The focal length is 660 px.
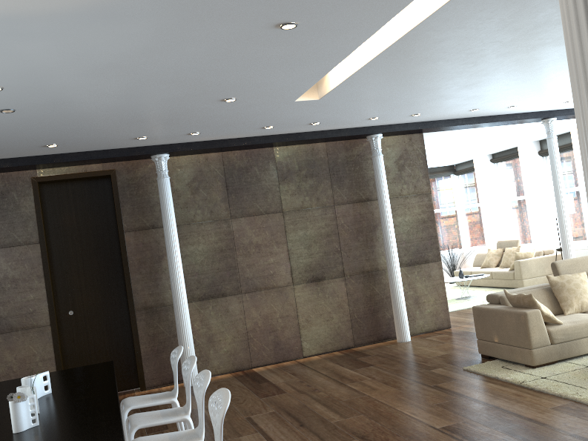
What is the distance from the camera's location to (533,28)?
5.11 m

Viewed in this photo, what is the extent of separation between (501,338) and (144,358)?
4355 millimetres

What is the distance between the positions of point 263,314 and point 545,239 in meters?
7.97

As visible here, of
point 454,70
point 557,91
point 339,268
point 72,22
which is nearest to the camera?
point 72,22

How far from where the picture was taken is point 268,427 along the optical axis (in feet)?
19.2

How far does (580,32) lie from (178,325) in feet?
24.7

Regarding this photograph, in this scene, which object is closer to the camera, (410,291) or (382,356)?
(382,356)

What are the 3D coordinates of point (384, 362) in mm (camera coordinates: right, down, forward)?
(1091, 1705, 7877)

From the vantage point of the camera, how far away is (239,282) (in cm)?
873

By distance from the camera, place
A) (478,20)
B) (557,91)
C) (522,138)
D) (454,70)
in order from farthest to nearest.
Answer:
1. (522,138)
2. (557,91)
3. (454,70)
4. (478,20)

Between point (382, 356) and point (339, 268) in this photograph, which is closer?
point (382, 356)

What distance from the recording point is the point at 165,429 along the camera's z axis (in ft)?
20.6

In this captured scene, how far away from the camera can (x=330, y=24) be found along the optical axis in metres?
4.35

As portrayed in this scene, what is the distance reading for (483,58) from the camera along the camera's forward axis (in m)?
5.90

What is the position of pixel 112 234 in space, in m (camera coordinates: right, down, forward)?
(-2.33, 0.18, 8.54)

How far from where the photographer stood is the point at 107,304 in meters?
8.47

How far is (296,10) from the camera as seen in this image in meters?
4.01

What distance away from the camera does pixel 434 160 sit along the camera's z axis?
15513mm

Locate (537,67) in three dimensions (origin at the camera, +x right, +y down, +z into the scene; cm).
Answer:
(247, -155, 657)

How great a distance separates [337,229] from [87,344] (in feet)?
11.8

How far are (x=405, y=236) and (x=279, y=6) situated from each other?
6.00m

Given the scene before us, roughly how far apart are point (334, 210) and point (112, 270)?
3.06 m

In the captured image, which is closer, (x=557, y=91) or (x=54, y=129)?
(x=54, y=129)
